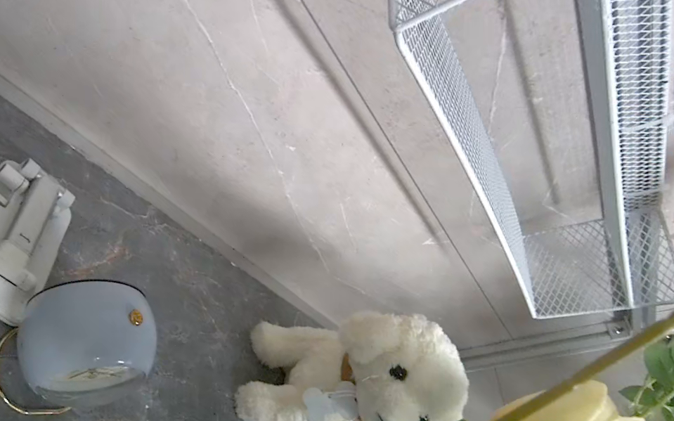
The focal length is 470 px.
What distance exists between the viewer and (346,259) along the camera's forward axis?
0.682m

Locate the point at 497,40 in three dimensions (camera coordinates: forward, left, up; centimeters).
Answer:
(43.7, -12.0, 12.4)

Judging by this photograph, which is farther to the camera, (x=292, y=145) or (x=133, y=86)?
(x=292, y=145)

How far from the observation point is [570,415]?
0.549 feet

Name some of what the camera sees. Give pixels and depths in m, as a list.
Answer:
- plush dog (360, 385): 0.467 m
- round clock (87, 342): 0.246 m

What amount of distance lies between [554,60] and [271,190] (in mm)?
277

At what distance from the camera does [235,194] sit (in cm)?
53.8

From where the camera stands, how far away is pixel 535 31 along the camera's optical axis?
438mm

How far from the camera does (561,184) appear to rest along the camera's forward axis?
1.974ft

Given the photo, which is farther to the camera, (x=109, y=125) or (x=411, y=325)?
(x=411, y=325)

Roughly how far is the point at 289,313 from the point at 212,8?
0.413 metres

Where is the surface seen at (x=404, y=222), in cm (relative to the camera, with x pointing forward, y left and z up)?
(62.9, -7.7, -1.7)

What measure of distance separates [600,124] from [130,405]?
1.558 feet

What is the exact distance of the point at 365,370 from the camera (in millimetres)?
468

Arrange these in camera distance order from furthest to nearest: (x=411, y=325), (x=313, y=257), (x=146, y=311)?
(x=313, y=257) → (x=411, y=325) → (x=146, y=311)

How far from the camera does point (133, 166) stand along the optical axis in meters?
0.459

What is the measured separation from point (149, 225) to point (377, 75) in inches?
9.85

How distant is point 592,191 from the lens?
24.41 inches
